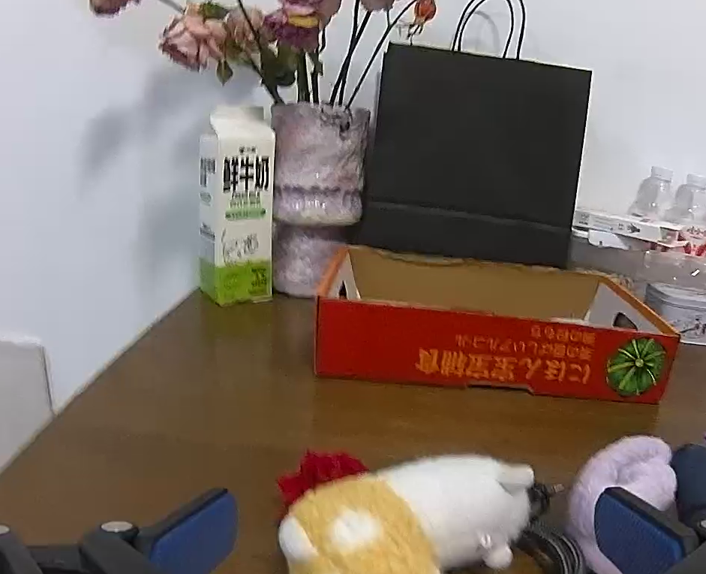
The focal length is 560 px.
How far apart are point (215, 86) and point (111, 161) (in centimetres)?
20.0

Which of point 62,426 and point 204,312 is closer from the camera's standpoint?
point 62,426

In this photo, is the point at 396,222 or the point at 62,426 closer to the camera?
the point at 62,426

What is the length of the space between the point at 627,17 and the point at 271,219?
573 millimetres

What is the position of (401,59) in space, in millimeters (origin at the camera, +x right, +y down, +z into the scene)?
(52, -272, 629)

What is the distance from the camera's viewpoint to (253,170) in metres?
0.631

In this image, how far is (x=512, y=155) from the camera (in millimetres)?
636

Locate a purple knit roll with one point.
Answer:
(626, 476)

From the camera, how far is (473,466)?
24.4cm

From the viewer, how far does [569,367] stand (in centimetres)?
45.1

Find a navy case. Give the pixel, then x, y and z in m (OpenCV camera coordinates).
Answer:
(697,469), at (0.185, 0.096, 0.249)

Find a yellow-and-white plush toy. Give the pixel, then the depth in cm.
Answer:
[404, 545], 20.2 cm

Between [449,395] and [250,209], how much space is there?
329 mm

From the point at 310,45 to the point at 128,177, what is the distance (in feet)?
1.256

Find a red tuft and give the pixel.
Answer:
(319, 469)

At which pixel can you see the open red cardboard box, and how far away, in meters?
(495, 357), 0.455 meters

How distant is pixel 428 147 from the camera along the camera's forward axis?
0.648m

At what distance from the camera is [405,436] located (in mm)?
388

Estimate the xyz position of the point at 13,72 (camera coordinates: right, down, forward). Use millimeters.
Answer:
(-577, -374, 769)

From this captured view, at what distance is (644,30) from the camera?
0.672 m

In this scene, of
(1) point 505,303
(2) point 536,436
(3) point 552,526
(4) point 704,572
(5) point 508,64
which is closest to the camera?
(4) point 704,572

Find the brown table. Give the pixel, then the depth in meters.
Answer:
(193, 410), 0.406 meters

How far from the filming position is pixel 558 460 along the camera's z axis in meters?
0.361
